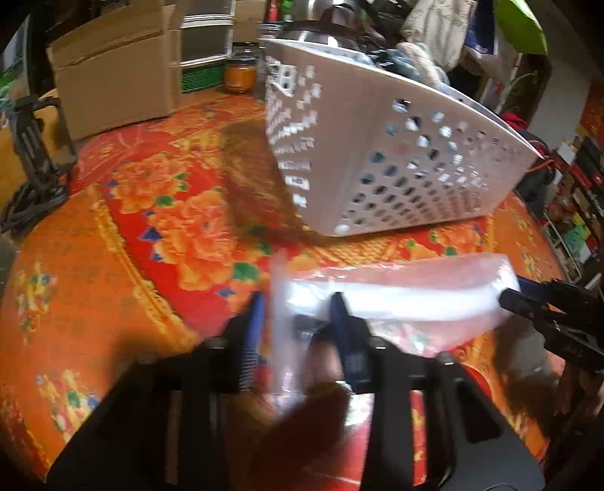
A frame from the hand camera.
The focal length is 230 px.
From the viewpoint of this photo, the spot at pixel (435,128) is 0.091 m away.
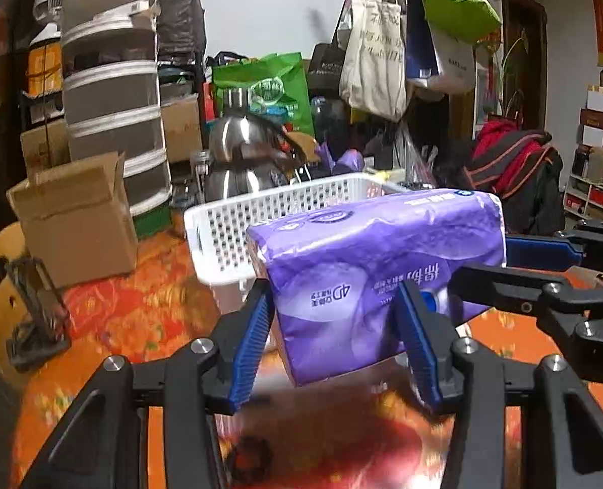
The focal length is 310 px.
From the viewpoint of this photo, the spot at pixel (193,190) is 0.652 m away.
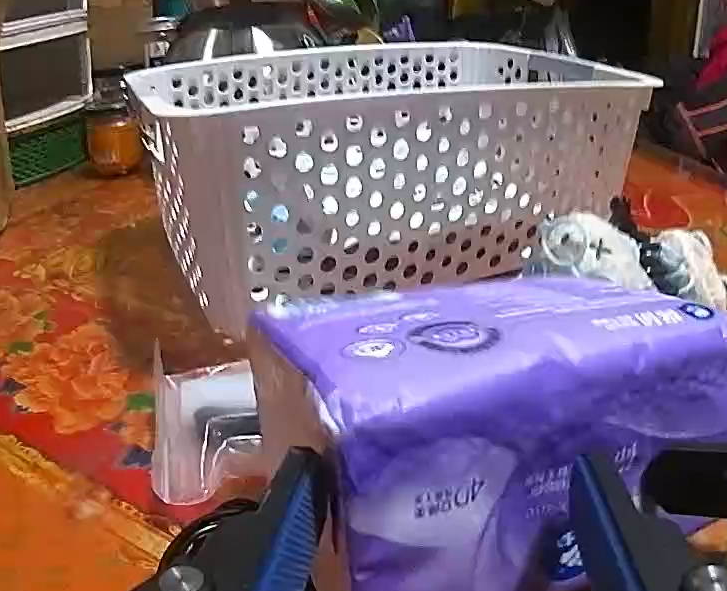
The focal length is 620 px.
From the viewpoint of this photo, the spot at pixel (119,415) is 0.263 m away.
